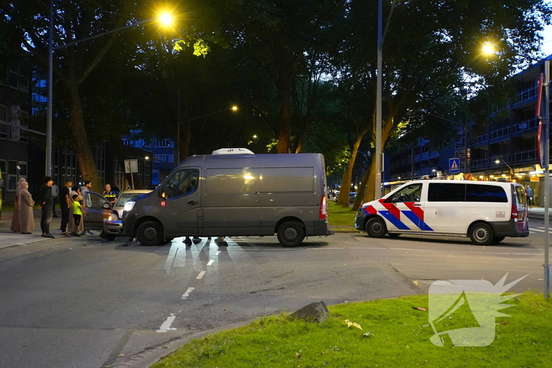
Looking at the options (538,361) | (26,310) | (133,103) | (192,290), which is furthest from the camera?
(133,103)

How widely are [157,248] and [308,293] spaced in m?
7.64

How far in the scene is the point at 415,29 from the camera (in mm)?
25531

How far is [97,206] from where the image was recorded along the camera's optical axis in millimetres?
19547

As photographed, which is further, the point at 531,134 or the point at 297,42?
the point at 531,134

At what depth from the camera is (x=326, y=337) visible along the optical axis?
18.3 ft

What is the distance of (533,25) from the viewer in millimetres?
26328

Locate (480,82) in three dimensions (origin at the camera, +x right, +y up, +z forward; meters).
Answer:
(9.62, 4.77, 28.91)

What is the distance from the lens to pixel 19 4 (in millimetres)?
25078

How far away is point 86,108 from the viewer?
33406 millimetres

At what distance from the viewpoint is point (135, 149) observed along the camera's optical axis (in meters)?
69.4

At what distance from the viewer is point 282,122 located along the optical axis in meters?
31.6

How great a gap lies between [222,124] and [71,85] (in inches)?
849

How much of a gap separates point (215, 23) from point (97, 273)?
15.1 m

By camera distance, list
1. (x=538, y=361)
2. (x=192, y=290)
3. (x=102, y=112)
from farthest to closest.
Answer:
(x=102, y=112), (x=192, y=290), (x=538, y=361)

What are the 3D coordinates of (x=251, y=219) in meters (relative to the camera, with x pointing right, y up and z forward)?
(-0.63, -0.90, 15.83)

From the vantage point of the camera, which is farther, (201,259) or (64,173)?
(64,173)

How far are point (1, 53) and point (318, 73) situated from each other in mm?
18162

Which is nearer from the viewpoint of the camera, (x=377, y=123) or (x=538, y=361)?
(x=538, y=361)

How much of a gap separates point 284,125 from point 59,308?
79.0 ft

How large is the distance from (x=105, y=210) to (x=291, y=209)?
22.0 feet

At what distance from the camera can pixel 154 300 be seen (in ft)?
27.3

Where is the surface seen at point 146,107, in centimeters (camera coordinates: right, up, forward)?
(-895, 529, 4244)
